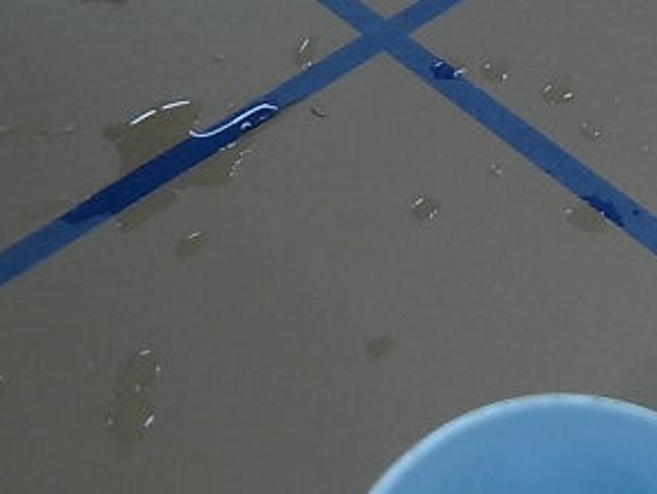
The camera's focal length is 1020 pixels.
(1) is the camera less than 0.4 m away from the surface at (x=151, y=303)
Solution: Yes.
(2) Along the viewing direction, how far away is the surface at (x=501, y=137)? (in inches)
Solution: About 11.6 in.
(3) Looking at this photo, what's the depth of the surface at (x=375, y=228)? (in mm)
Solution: About 279 mm.
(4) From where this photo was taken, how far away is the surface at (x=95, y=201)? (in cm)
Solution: About 29.4 cm.
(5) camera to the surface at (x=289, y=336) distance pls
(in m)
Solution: About 0.262 m.
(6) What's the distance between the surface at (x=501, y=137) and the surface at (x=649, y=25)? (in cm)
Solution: About 7.0 cm.
